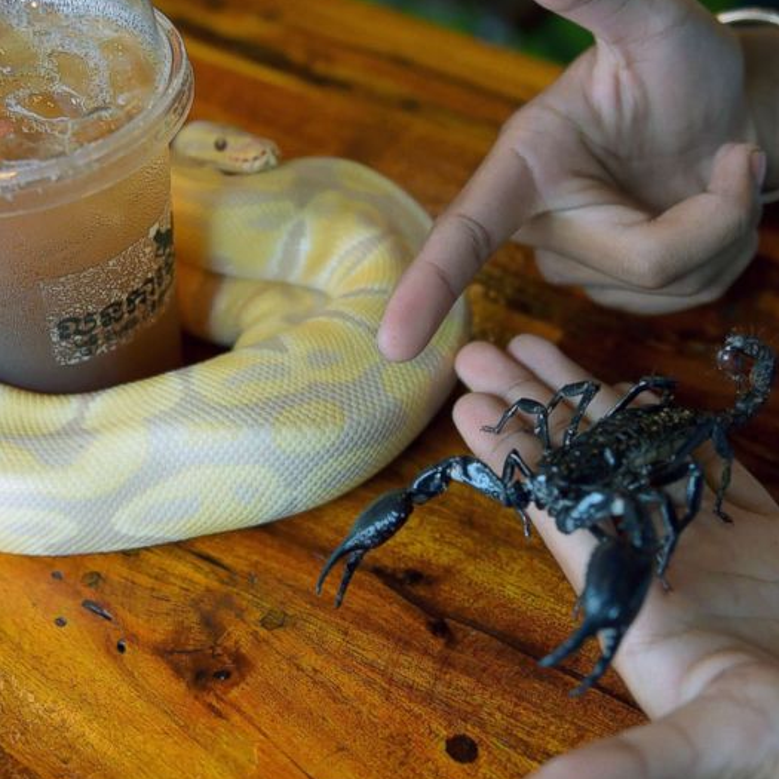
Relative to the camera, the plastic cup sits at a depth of 44.2 cm.
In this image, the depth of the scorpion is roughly 43.3 cm.
